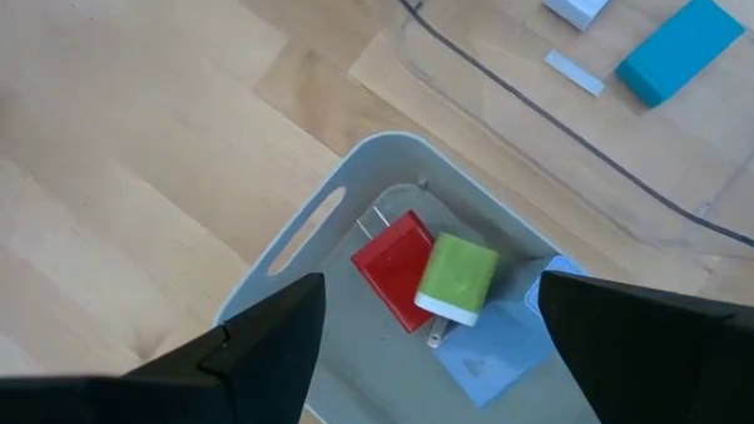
Prompt: If the blue block at (699, 30) and the red charger at (391, 260) were swept leftward together in the camera's view, which of the blue block at (699, 30) or the red charger at (391, 260) would be at the back, liable to be bumped from behind?
Response: the blue block

Prompt: After rotating this photo by 360 degrees, is the blue block at (699, 30) to the left or right of the red charger at (391, 260)?
Response: right

